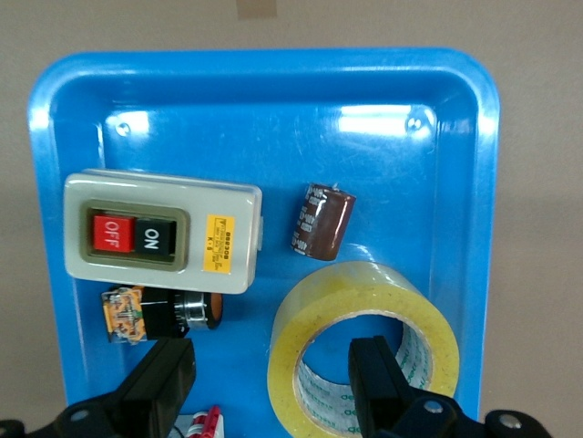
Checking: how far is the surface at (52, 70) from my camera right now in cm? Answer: 18.6
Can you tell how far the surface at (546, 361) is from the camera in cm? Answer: 25.6
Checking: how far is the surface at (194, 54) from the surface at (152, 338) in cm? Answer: 16.6
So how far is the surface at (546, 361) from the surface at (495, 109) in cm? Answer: 19.0
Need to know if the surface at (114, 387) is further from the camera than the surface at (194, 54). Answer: yes
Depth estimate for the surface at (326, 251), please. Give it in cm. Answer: 21.2
